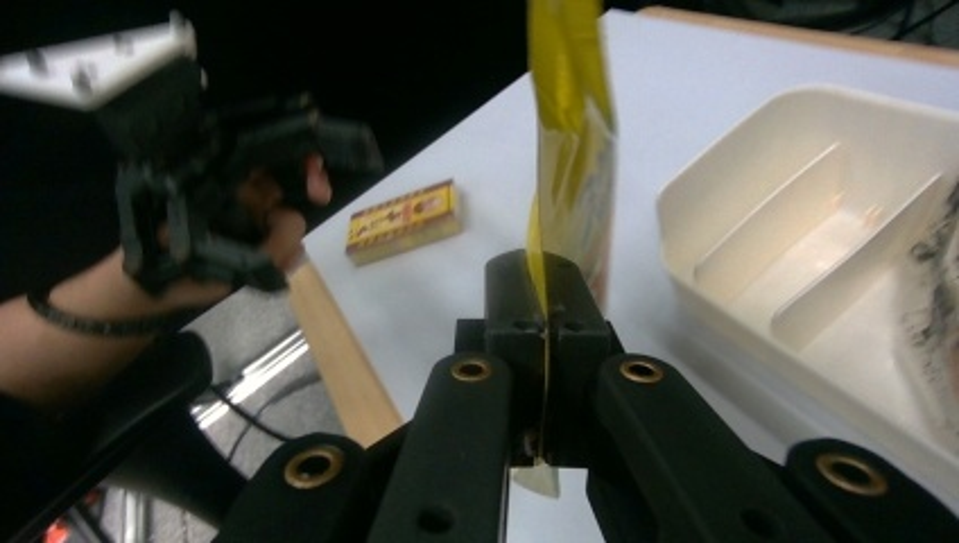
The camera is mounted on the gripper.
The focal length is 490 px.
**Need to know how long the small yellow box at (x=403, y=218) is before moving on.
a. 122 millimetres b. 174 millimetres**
a

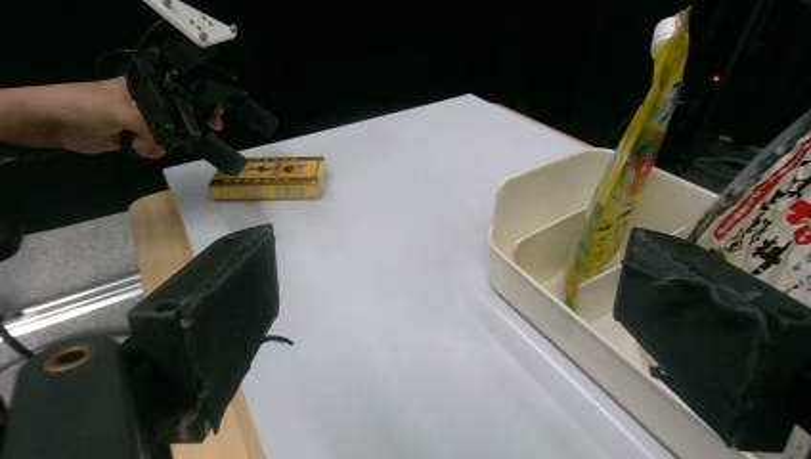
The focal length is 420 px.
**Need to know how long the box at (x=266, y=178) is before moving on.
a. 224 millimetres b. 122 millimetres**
b

